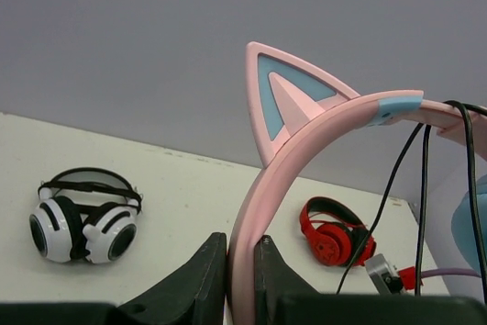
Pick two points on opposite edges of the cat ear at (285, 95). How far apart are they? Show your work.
Physical span ≈ 3.9 cm
Edges: (247, 45), (306, 123)
Span in pixels = √((306 − 247)² + (123 − 45)²) = 98 px
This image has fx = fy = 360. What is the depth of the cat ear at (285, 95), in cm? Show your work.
Depth = focal length × physical span ÷ span in pixels = 360 × 3.9 ÷ 98 = 14.3 cm
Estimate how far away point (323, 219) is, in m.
0.81
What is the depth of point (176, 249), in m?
0.64
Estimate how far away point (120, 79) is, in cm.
67.8
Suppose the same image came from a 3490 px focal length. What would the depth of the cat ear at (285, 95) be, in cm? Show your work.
Depth = focal length × physical span ÷ span in pixels = 3490 × 3.9 ÷ 98 = 138.9 cm
